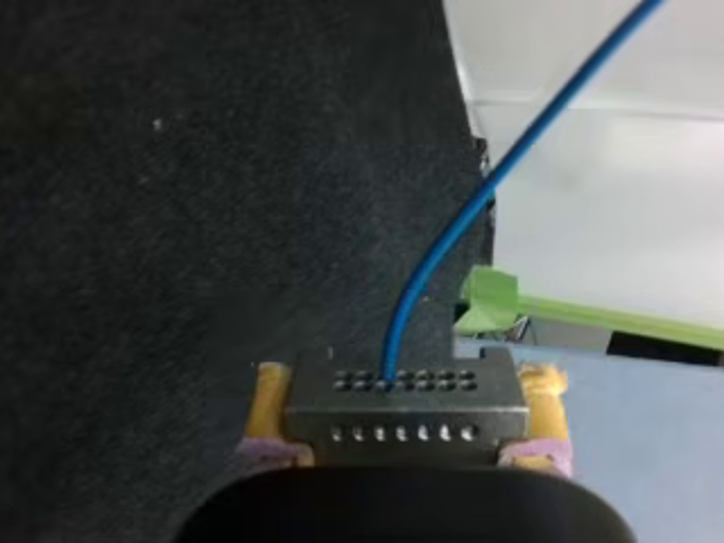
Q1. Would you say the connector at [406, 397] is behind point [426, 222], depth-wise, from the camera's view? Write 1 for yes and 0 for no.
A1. 0

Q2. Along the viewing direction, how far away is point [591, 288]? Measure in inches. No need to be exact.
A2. 23 inches

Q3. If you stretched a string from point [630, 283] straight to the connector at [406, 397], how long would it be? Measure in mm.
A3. 503 millimeters

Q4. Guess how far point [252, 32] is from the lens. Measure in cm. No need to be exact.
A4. 41 centimeters

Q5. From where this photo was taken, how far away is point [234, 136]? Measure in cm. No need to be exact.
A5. 40 centimeters

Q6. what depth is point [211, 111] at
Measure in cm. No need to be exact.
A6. 39 centimeters

